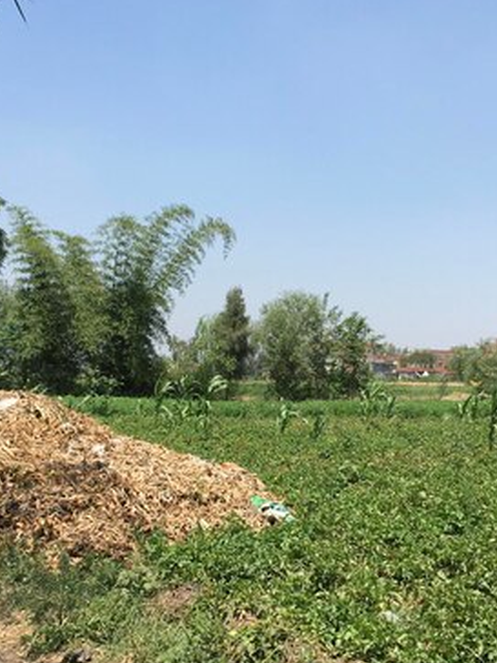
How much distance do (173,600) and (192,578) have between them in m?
0.28

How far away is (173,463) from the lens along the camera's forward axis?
25.0 ft

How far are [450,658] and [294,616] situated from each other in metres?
0.94

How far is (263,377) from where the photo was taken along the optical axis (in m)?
38.1

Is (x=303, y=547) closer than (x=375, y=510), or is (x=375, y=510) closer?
(x=303, y=547)

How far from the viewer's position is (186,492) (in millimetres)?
6635

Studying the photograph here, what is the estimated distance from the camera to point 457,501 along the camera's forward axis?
6.75 m

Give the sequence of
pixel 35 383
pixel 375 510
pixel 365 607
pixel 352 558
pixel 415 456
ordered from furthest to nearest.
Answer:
pixel 35 383
pixel 415 456
pixel 375 510
pixel 352 558
pixel 365 607

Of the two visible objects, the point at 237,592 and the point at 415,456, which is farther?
the point at 415,456

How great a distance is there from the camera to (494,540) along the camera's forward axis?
544 centimetres

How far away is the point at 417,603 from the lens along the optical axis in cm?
425

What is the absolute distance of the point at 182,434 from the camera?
13.7 meters

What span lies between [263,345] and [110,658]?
108ft

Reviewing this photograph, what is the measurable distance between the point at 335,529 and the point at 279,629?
6.61 feet

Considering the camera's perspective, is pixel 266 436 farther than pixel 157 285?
No

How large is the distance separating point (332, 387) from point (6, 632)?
1202 inches

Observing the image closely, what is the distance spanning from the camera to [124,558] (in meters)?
5.45

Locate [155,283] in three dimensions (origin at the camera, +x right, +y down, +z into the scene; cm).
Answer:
(-318, -161, 2638)

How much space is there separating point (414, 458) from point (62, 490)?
19.1 feet

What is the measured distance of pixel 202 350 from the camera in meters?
35.4

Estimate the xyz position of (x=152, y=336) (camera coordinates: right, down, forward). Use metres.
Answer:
(-3.37, 0.20, 26.66)

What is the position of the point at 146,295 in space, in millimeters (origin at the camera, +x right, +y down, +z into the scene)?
(-3463, -1160, 26097)

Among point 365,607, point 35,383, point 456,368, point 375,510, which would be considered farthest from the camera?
point 456,368
